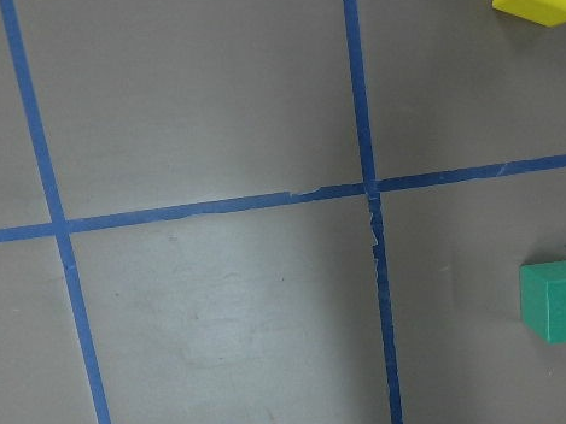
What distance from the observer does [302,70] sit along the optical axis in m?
0.417

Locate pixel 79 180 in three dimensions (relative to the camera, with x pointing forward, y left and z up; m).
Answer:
(0.434, 0.152, 0.024)

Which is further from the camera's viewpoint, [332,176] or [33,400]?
[33,400]

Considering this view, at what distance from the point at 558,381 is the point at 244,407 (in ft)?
0.878

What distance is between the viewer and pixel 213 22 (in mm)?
413

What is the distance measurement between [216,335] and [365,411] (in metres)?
0.141

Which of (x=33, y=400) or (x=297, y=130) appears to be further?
(x=33, y=400)

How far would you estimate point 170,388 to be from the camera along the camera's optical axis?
1.511 feet

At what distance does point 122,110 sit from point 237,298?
6.53 inches

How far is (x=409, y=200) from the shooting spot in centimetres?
43.1

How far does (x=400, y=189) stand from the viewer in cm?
43.0

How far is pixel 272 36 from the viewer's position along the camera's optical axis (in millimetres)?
413

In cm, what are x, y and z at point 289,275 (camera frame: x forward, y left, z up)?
(44.3, -0.5, -5.0)

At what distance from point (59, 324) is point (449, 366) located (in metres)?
0.318

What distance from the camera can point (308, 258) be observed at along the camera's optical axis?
17.33 inches

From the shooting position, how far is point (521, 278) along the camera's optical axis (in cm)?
43.4

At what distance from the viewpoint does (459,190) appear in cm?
42.9

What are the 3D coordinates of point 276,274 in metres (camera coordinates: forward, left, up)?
(0.443, 0.005, -0.049)

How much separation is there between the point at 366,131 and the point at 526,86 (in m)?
0.126

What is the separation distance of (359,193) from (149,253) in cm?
17.0
